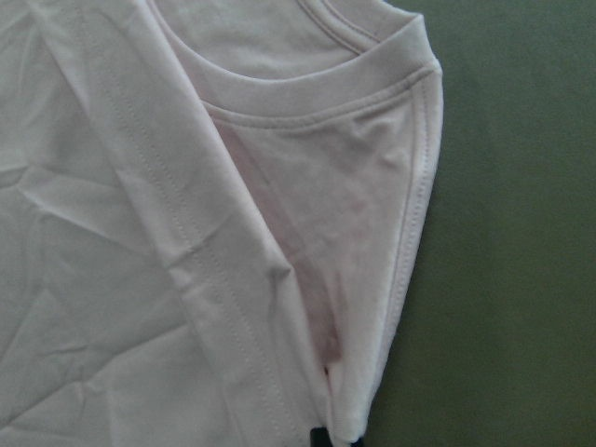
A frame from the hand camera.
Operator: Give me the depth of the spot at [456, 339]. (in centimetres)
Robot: 17.1 cm
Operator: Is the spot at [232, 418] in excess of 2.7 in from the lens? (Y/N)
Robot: Y
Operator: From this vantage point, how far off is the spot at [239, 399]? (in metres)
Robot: 0.170 m
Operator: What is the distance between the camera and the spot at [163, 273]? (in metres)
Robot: 0.179 m
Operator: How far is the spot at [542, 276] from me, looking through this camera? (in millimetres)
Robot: 170 mm
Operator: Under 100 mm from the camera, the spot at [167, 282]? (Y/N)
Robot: N
